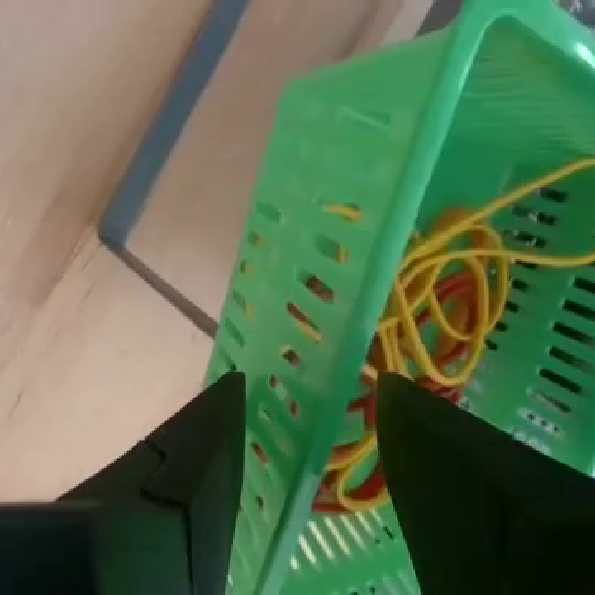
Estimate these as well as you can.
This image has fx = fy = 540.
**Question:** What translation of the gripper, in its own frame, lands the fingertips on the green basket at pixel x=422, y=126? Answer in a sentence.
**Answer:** It needs 1.6 centimeters to the right, 5.1 centimeters up and 0.1 centimeters forward.

